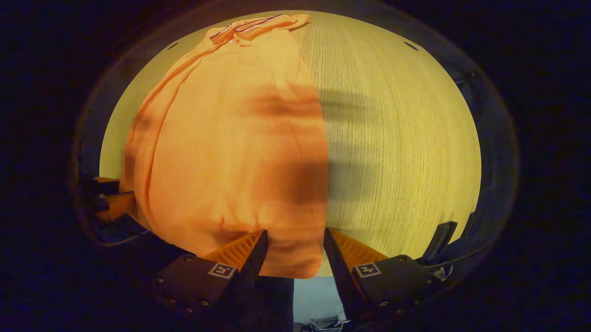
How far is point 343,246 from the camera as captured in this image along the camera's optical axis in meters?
0.10

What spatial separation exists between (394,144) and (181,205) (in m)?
0.24

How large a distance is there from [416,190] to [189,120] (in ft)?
0.86

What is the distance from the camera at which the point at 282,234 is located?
0.12 metres

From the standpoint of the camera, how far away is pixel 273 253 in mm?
123

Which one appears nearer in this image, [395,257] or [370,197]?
[395,257]

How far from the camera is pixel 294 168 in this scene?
0.12 metres

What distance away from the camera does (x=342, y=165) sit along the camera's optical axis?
0.12 m

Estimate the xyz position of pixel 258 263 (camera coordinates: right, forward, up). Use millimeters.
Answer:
(-30, 94, -85)

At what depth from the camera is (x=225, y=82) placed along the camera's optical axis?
0.12 metres

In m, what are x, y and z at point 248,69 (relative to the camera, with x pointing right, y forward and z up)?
(-0.055, 0.126, 0.130)

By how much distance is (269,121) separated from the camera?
12.4 cm

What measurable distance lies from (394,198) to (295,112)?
132mm

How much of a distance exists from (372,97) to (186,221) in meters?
0.26

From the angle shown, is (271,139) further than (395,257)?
Yes

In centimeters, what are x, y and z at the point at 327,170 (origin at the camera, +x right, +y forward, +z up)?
(2.7, 12.3, -0.1)

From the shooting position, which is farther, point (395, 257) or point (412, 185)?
point (412, 185)

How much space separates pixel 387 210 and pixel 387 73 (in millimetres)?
199

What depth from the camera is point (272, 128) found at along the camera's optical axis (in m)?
0.12

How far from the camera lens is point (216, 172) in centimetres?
12.5

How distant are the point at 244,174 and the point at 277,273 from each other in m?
0.12
